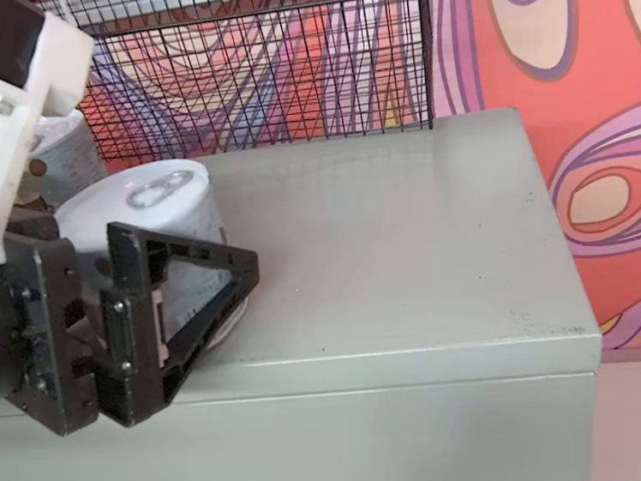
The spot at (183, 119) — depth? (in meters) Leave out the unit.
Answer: 0.622
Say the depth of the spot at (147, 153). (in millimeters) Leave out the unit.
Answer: 652
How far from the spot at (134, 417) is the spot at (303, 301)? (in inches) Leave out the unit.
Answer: 3.8
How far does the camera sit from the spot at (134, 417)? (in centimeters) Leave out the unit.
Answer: 21.4
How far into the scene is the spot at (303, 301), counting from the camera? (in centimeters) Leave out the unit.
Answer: 28.2
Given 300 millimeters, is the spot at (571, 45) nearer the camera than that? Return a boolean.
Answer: false
